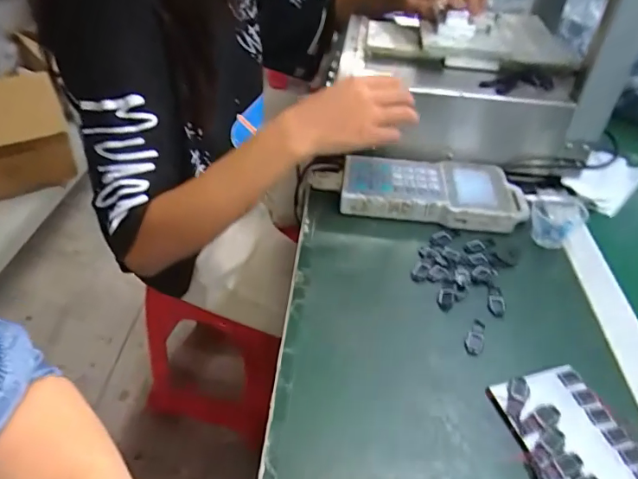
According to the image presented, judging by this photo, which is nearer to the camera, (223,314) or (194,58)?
(194,58)

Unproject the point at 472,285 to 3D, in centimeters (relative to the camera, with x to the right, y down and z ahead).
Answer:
(15.7, 4.7, 49.4)

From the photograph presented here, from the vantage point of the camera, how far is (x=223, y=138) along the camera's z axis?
790 mm

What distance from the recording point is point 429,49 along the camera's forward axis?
0.619m

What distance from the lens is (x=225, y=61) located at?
694 millimetres

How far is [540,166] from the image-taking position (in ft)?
2.062

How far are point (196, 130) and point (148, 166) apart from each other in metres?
0.168

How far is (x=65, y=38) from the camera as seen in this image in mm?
688

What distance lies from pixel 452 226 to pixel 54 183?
3.796ft

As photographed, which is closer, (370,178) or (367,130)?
(367,130)

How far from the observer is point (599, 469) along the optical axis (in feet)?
1.143

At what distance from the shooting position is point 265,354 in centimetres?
116.3

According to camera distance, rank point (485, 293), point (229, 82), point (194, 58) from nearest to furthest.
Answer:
point (485, 293)
point (194, 58)
point (229, 82)

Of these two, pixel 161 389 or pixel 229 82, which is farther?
pixel 161 389

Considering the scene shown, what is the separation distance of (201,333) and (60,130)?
643 mm

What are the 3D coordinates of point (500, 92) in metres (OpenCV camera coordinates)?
(0.223, -0.181, 0.593)

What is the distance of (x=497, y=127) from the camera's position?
24.38 inches

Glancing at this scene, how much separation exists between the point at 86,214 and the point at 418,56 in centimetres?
119.1

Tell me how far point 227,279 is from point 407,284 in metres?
0.332

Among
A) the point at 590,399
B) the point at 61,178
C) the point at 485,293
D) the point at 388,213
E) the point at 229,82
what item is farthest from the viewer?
the point at 61,178

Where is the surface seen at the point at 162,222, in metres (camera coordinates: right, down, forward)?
(-0.188, -0.020, 0.577)

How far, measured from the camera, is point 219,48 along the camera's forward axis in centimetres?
66.3

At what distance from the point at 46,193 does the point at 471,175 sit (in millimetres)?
1177
